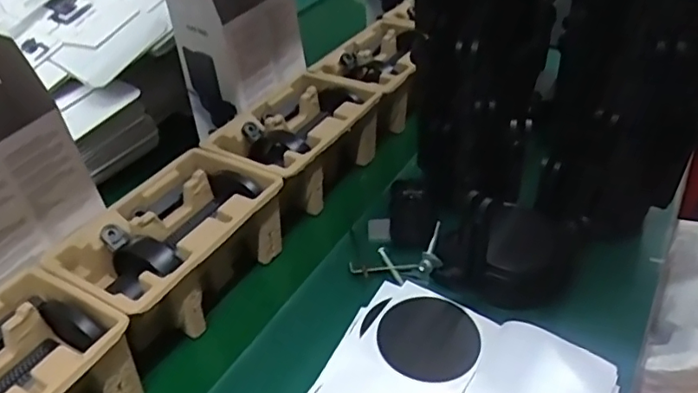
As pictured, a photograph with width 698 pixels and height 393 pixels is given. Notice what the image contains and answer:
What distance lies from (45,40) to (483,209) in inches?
29.64

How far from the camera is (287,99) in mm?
800

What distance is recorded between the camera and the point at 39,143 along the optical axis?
0.543 metres

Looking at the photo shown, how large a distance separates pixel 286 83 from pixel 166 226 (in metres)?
0.280

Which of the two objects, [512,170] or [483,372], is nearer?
[483,372]

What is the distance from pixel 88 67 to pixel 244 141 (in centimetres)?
28.7

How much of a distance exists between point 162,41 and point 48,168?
1.090ft

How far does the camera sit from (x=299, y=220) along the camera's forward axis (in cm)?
73.6

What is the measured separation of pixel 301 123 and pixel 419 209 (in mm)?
209

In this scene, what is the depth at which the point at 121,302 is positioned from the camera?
514 mm

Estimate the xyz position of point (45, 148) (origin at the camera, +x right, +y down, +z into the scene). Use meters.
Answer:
(-0.293, -0.046, 0.549)

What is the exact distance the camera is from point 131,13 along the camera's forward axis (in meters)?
0.892

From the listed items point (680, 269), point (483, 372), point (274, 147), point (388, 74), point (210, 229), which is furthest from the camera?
point (680, 269)

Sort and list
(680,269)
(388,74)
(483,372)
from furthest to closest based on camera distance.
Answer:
(680,269), (388,74), (483,372)

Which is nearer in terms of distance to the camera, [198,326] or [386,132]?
[198,326]

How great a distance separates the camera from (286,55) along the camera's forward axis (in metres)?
0.790

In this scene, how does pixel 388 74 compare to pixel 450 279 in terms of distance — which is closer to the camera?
pixel 450 279

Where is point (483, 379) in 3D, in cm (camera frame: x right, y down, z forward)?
(11.7, 15.9, 49.4)

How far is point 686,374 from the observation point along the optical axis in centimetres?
78.7

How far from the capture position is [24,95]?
560 millimetres

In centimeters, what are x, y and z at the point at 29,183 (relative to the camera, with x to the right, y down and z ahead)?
(-30.3, -1.3, 53.9)

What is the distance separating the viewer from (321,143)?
69.8 cm

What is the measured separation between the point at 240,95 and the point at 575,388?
52.1 centimetres
